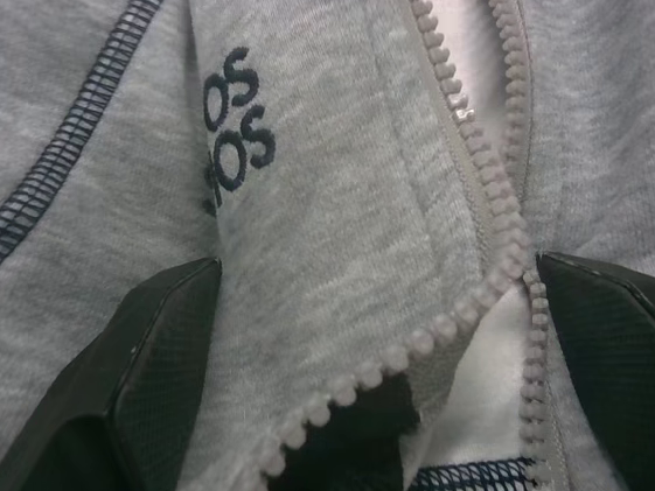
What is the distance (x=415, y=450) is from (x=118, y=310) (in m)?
0.05

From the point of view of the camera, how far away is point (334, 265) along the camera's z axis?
77mm

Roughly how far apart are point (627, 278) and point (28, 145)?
10.9 centimetres

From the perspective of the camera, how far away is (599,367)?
0.259ft

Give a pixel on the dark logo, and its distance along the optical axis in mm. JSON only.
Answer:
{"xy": [238, 121], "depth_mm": 95}

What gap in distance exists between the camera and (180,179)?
0.337ft

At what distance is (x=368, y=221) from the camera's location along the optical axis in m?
0.08

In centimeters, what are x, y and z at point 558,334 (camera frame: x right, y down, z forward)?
(4.6, 1.8, 9.1)

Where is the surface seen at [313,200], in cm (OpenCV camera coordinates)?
(-0.2, -0.8, 8.2)

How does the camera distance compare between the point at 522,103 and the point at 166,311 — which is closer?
the point at 166,311

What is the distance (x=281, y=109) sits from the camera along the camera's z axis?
0.297 ft

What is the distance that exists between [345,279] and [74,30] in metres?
0.08

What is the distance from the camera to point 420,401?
0.07 meters

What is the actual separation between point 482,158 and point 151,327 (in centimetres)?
5.8

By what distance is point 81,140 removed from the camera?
3.58 inches

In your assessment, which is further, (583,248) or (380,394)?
(583,248)

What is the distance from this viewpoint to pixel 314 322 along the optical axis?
0.250ft
